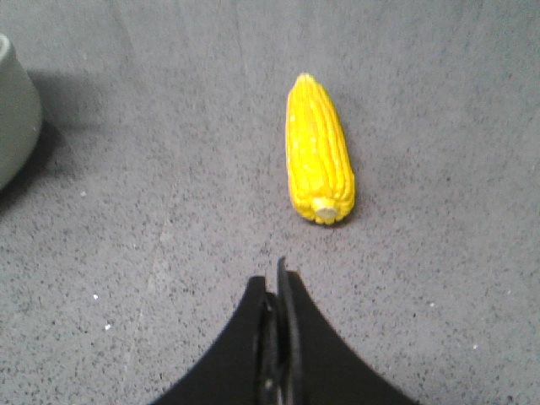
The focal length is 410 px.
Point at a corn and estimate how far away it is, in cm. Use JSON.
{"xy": [321, 176], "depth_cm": 30.5}
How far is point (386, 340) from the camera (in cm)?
26.9
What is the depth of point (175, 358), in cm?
27.0
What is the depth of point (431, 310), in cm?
28.0
